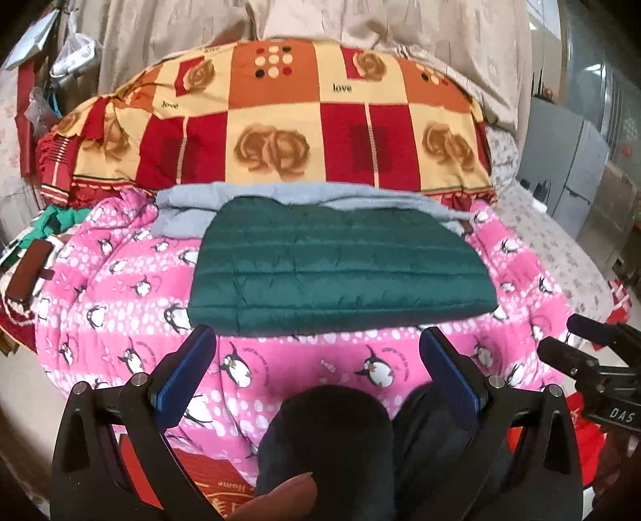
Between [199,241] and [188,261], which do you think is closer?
[188,261]

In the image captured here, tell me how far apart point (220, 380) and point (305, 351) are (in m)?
0.119

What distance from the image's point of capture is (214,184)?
0.563m

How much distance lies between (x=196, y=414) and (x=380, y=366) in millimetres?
255

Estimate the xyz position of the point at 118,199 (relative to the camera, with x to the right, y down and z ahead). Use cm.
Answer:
(-51.5, -16.4, 47.1)

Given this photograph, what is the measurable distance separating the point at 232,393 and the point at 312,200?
46.4 centimetres

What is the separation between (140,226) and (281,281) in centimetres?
50.5

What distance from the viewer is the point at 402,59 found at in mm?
580

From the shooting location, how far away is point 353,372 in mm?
298

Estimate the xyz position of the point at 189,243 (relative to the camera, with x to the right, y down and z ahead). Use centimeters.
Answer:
(-27.0, -4.0, 47.0)

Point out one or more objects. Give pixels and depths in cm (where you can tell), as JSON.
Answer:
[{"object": "grey garment", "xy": [281, 196]}, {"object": "green quilted jacket", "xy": [341, 265], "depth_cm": 30.3}, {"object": "pink penguin blanket", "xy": [120, 313], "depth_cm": 30.9}]

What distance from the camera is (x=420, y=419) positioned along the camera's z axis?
249mm

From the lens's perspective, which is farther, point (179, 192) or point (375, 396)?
point (179, 192)

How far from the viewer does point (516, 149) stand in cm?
67.5

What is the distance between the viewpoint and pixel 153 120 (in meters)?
0.526

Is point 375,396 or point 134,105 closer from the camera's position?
point 375,396

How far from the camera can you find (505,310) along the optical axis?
1.222ft

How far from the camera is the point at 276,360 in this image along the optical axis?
0.297m
